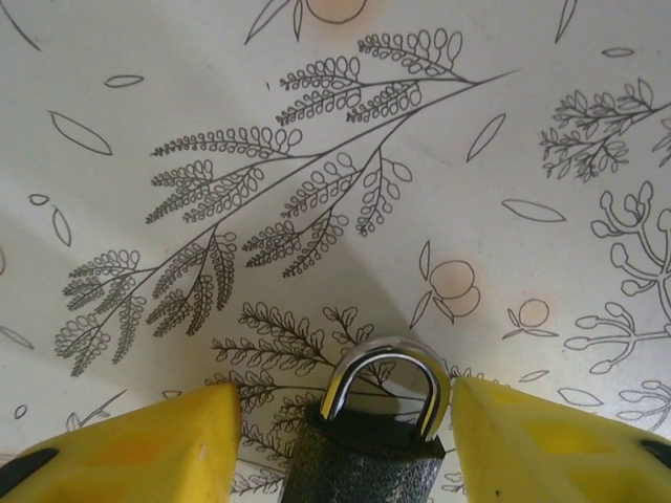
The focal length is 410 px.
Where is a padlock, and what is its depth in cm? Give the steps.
Location: (354, 456)
Edge pixels: (304, 417), (438, 426)
Span in the image = √((438 − 304)² + (426 − 417)²) = 134 px
Real span ≈ 2.9 cm
Distance = focal length × real span ÷ span in the image = 410 × 2.9 ÷ 134 = 8.9 cm
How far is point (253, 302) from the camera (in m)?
0.09
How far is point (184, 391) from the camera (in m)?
0.09
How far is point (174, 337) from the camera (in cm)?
9.1
